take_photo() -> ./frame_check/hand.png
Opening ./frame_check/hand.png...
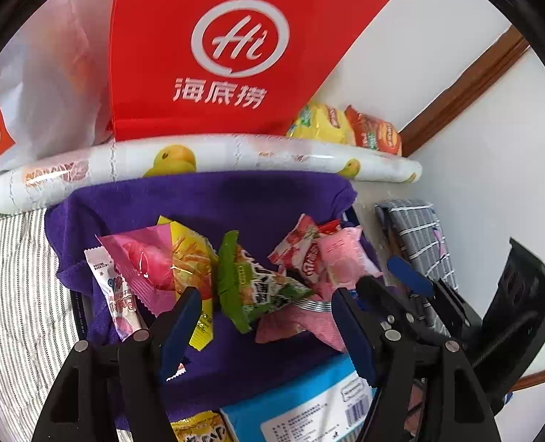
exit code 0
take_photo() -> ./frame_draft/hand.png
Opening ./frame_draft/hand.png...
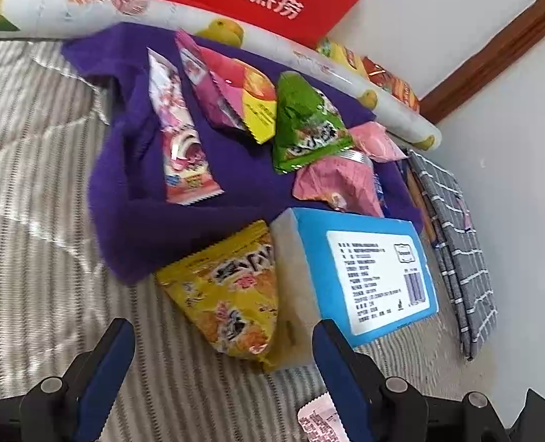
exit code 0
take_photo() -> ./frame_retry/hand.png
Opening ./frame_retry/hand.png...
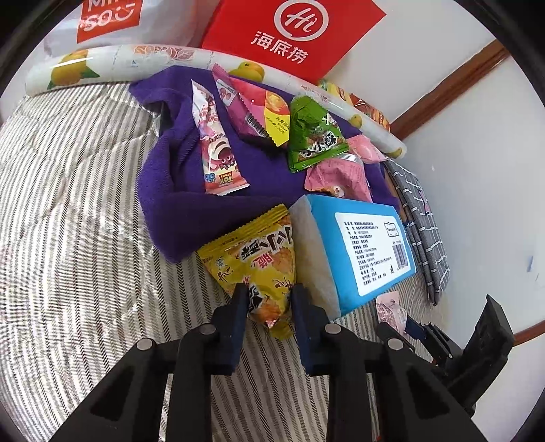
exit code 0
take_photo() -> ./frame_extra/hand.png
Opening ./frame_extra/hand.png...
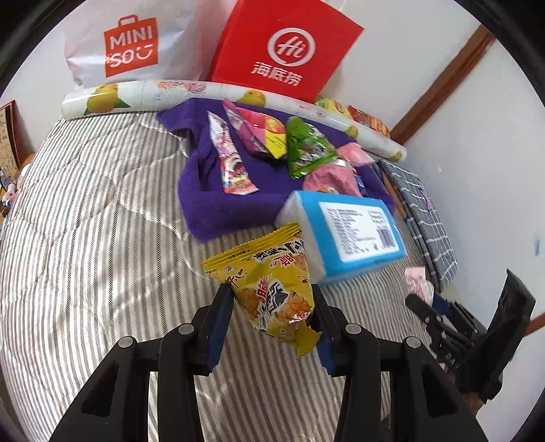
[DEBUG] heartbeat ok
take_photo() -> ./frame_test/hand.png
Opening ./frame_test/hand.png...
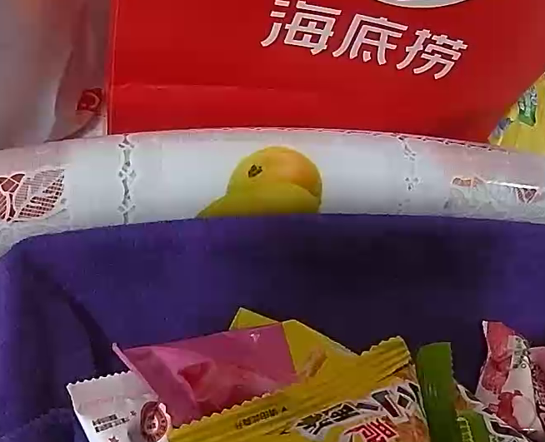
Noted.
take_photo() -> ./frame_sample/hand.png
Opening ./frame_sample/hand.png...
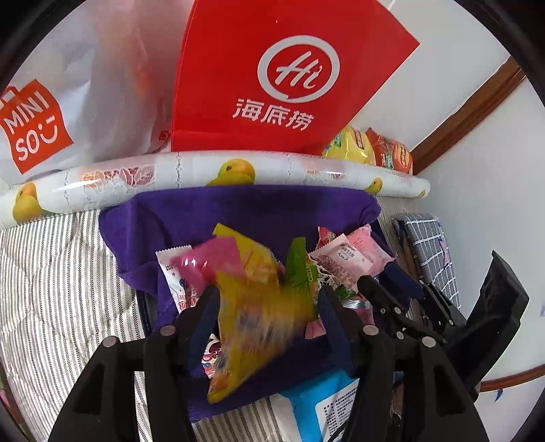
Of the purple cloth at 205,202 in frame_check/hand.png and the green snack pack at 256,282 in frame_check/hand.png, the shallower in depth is the green snack pack.
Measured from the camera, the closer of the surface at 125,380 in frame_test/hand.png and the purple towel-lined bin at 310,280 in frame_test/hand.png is the surface at 125,380 in frame_test/hand.png.
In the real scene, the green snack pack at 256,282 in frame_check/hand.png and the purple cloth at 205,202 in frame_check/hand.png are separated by 12 cm, point to point.
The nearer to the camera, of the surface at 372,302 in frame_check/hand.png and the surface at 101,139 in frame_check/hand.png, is the surface at 372,302 in frame_check/hand.png.
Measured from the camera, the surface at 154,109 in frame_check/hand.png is 19 cm away.
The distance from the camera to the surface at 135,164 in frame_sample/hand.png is 16 cm.
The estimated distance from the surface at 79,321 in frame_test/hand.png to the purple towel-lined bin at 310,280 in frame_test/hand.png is 10 cm.
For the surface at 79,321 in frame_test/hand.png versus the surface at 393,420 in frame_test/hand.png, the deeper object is the surface at 79,321 in frame_test/hand.png.
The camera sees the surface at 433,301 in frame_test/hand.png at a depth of 25 cm.
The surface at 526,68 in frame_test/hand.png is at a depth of 25 cm.
